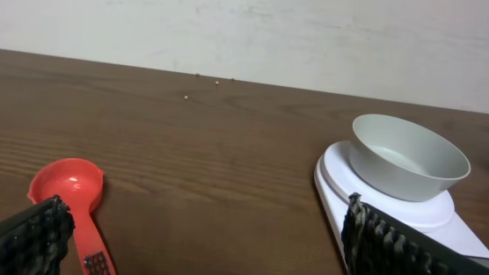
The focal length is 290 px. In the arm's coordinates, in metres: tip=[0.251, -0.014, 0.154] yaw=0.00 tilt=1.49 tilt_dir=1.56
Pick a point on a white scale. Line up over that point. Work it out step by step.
White scale: at (429, 216)
Spot straight below the gripper: below the picture
Gap right in the picture ≈ 0.239 m
Gap up in the picture ≈ 0.130 m
Picture right, in the arm's axes = (cos(yaw), sin(yaw)) = (cos(0.00), sin(0.00)) = (1.000, 0.000)
Picture up, in the arm's axes = (-sin(yaw), cos(yaw)) = (0.000, 1.000)
Move = gap right · picture right + gap up · picture up = 0.239 · (1.000, 0.000) + 0.130 · (0.000, 1.000) = (0.239, 0.130) m
Target = tip + move = (0.251, -0.014) + (0.239, 0.130) = (0.490, 0.116) m
Length of the move = √(0.239² + 0.130²) = 0.272 m
Lined up to begin with (within 0.02 m)? 0.272 ≥ 0.02, so no
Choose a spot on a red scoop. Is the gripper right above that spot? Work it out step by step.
Red scoop: at (69, 178)
Spot straight below the gripper: below the picture
Gap right in the picture ≈ -0.128 m
Gap up in the picture ≈ 0.156 m
Picture right, in the arm's axes = (cos(yaw), sin(yaw)) = (cos(0.00), sin(0.00)) = (1.000, 0.000)
Picture up, in the arm's axes = (-sin(yaw), cos(yaw)) = (0.000, 1.000)
Move = gap right · picture right + gap up · picture up = -0.128 · (1.000, 0.000) + 0.156 · (0.000, 1.000) = (-0.128, 0.156) m
Target = tip + move = (0.251, -0.014) + (-0.128, 0.156) = (0.123, 0.142) m
Length of the move = √((-0.128)² + 0.156²) = 0.202 m
Lined up (within 0.02 m)? 0.202 ≥ 0.02, so no
